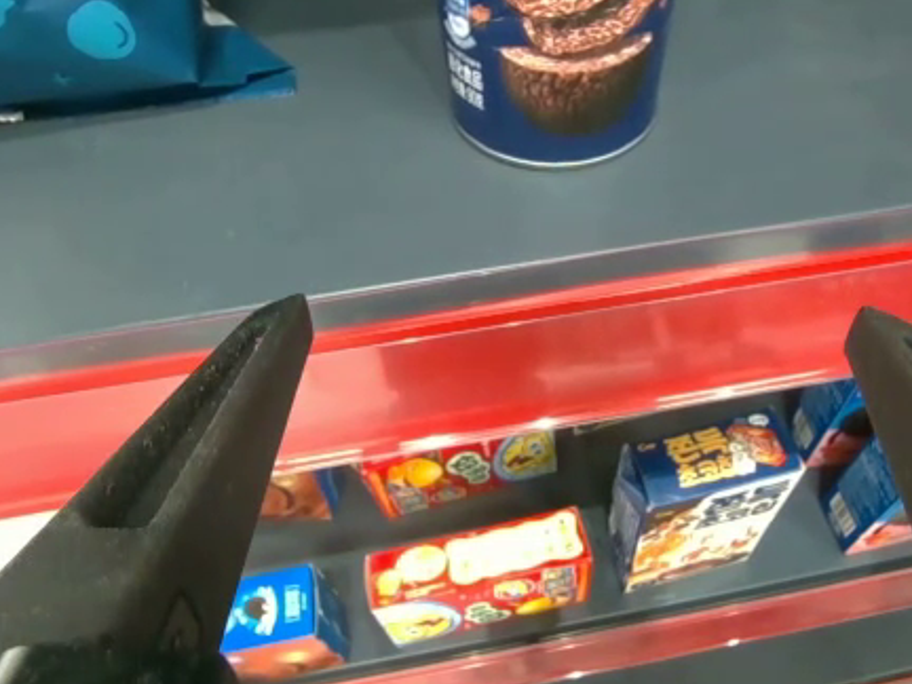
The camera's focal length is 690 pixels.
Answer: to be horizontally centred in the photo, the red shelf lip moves left.
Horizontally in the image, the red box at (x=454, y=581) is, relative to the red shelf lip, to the left.
